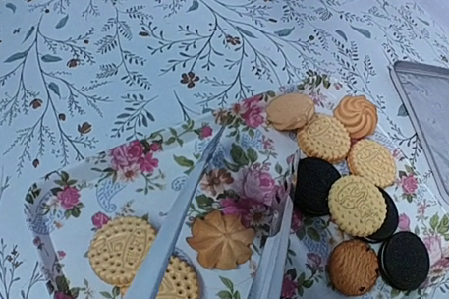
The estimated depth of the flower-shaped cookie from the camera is 8 inches.
